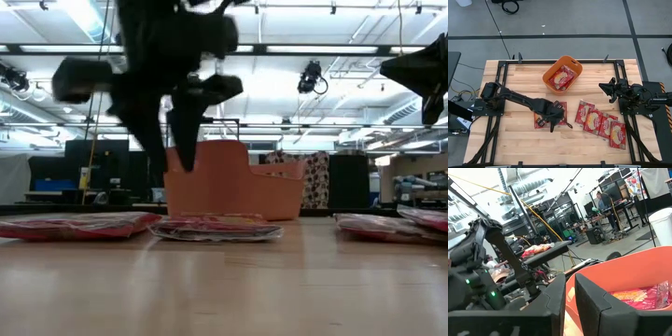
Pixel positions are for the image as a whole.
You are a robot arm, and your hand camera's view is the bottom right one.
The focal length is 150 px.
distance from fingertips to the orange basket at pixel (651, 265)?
about 364 mm
